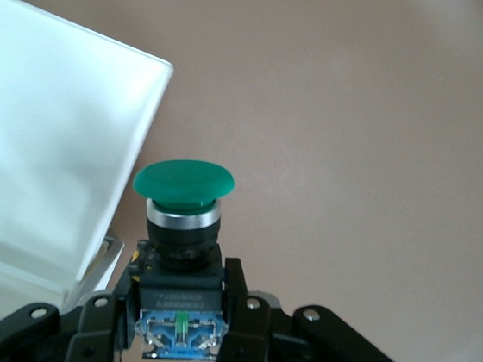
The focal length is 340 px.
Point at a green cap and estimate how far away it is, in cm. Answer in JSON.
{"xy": [183, 185], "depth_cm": 12.2}
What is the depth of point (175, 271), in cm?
12.6
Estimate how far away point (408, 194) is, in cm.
43.5
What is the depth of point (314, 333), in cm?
9.9
